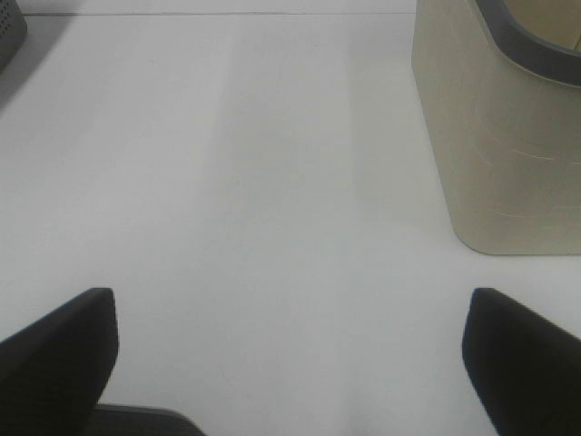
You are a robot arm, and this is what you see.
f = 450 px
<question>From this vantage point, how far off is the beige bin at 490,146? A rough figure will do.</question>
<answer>about 322mm</answer>
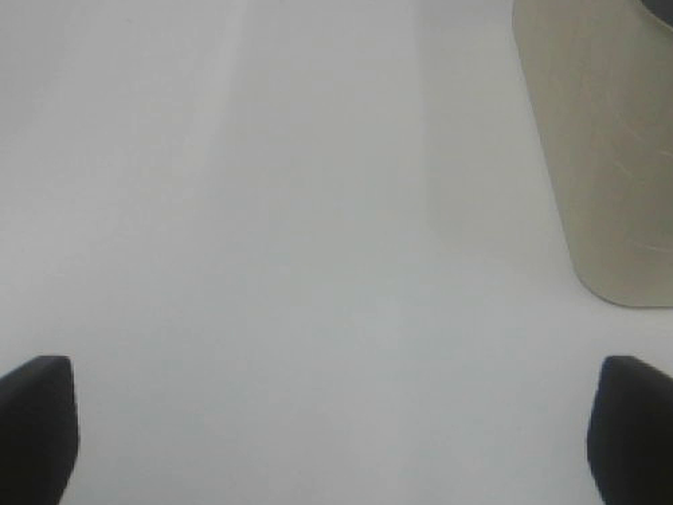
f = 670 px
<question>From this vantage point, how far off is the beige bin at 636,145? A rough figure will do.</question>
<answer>about 316mm</answer>
